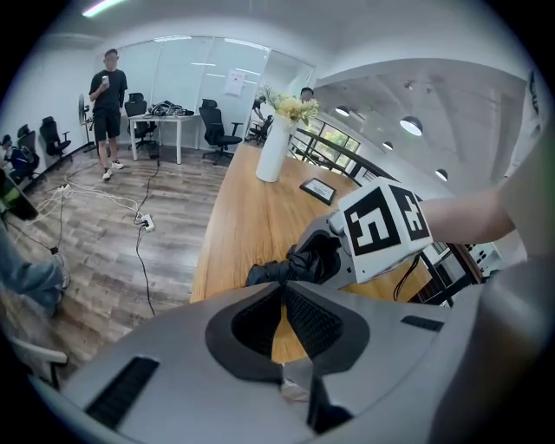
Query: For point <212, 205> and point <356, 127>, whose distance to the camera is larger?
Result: point <356, 127>
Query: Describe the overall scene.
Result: This is a wide, fisheye view of a bright office, seen from behind a gripper with dark jaws. A wooden table holds a white vase of flowers, a small dark-framed item and a white cube with black marker patterns, with a person's arm reaching in from the right. On the left, a person in dark clothes stands on a wood-look floor near a white desk, office chairs and loose cables.
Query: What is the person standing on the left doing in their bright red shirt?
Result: The shirt is black, not red, and the person is standing and holding something up in one hand.
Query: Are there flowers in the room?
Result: Yes, there are.
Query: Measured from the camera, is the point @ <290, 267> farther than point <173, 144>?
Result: no
